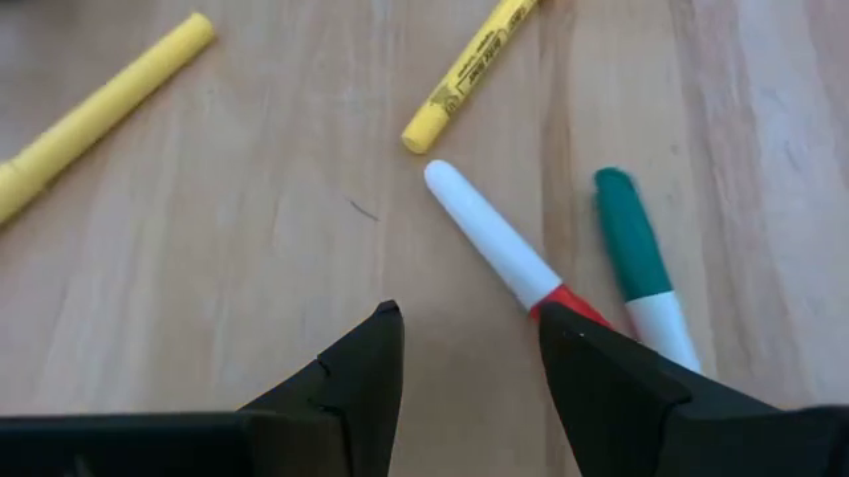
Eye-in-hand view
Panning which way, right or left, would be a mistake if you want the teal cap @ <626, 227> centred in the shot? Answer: Left
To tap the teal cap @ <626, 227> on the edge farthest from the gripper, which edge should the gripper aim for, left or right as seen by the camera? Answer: Right
